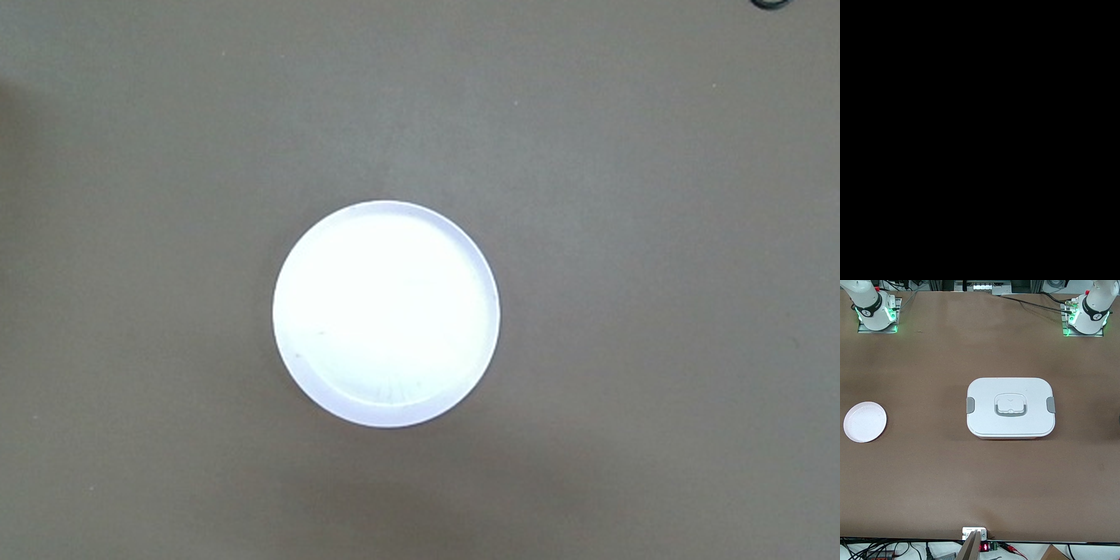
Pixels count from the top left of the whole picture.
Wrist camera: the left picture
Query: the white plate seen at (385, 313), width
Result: Best guess: 19.0 centimeters.
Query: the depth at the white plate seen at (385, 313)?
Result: I'd estimate 54.4 centimeters.
